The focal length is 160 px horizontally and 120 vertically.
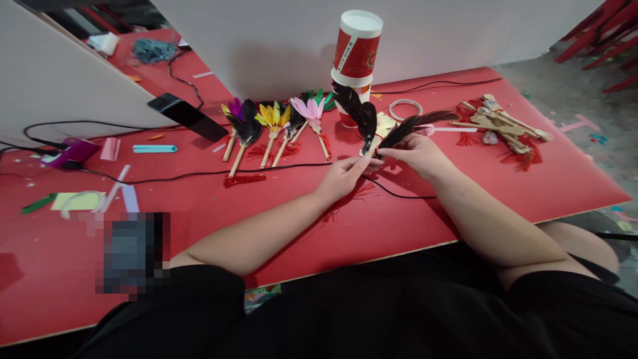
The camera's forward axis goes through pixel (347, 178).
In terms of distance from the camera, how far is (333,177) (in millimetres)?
284

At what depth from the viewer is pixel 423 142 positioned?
0.290 m

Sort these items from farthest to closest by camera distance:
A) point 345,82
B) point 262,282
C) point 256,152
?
point 256,152 > point 262,282 > point 345,82

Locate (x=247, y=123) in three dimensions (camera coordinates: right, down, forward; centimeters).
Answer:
(-26.2, -19.3, 42.6)

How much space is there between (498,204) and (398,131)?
225 mm

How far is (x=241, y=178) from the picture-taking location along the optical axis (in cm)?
38.5

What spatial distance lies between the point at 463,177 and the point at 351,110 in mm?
231

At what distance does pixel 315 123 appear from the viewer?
0.428 metres

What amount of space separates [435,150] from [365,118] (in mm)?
139

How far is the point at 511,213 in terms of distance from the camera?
25.4 cm

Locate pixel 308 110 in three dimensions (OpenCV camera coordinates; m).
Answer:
(-0.102, -0.239, 0.431)

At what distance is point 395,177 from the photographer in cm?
37.6

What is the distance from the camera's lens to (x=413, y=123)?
0.278 meters

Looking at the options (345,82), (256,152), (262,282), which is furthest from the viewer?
(256,152)

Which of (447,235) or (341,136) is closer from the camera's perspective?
(447,235)

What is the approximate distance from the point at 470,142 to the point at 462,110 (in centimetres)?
13.0

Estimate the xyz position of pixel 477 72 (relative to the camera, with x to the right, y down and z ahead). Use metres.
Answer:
(0.388, -0.420, 0.486)

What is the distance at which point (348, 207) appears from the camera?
0.351 m

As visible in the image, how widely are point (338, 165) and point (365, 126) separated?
0.322 ft

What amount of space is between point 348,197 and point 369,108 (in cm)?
22.7

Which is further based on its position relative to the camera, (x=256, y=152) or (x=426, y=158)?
(x=256, y=152)

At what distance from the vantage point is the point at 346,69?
248 mm
